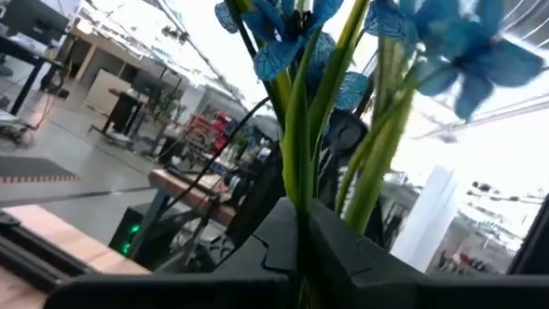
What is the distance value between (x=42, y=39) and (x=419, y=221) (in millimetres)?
4868

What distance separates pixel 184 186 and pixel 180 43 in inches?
154.01

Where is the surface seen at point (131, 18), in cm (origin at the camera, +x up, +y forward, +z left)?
(212.5, 473.4, 223.0)

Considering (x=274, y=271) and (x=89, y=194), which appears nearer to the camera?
(x=274, y=271)

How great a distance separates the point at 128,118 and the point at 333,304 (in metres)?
5.474

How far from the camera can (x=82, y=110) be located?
4.925m

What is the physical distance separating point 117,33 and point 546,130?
5.557 m

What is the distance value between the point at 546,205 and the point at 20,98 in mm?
4532

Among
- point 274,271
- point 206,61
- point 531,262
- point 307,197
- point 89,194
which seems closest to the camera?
point 274,271

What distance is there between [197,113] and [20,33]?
2295mm

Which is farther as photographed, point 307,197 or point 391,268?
point 307,197

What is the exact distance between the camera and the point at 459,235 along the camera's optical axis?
363.8 centimetres

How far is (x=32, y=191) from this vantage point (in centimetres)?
238.4

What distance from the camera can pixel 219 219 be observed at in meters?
1.430

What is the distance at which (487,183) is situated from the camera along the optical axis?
3634 mm

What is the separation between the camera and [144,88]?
4901mm

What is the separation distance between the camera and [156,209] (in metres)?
1.465

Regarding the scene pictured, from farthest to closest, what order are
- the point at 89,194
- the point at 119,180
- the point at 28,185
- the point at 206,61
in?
the point at 206,61
the point at 119,180
the point at 89,194
the point at 28,185

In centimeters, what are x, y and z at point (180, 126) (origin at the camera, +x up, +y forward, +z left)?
(44.8, 487.3, 151.7)

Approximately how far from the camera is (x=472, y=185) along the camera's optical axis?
3664mm

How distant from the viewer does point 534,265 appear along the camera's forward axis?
37.9cm

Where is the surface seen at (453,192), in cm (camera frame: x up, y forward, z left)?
(-47.4, 369.8, -221.6)

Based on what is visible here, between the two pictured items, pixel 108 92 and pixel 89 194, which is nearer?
pixel 89 194
